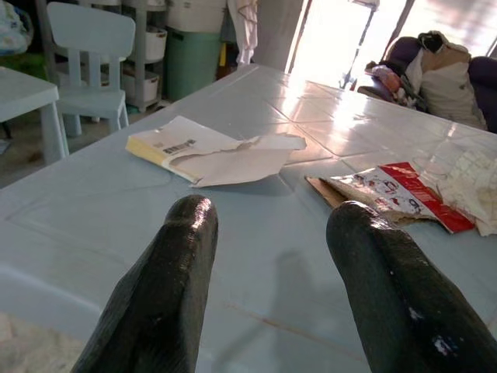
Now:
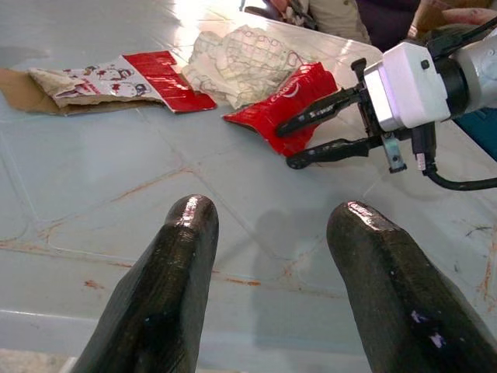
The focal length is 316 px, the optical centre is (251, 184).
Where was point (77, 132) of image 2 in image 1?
hidden
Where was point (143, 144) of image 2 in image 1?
[449, 268]
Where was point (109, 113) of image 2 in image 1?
[400, 227]
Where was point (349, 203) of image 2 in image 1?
on the gripper
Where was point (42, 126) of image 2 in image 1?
hidden
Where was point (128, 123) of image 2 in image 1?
[421, 240]
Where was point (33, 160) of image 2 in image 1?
hidden
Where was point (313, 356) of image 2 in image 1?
out of view
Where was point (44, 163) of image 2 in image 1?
hidden
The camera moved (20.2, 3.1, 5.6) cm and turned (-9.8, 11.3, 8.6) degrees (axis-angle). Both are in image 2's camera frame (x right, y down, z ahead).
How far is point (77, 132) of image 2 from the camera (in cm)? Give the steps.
Same point in image 1: hidden, so can't triangulate
Estimated depth ≈ 23.9 cm
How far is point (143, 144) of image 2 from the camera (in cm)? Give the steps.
Same point in image 1: (449, 268)
Lens distortion: small
Without the rotation = (449, 268) rotated by (9.8, -11.3, -8.6) degrees = (373, 185)
Disparity in x = 373 - 143 = 230 px
Pixels from centre = 373 - 251 = 122 px
Depth = (focal length * move right - pixels from centre * move ahead) / disparity = (316 * 20.2 - 122 * 5.6) / 230 = (6383.2 - 683.2) / 230 = 5700 / 230 = 24.8 cm
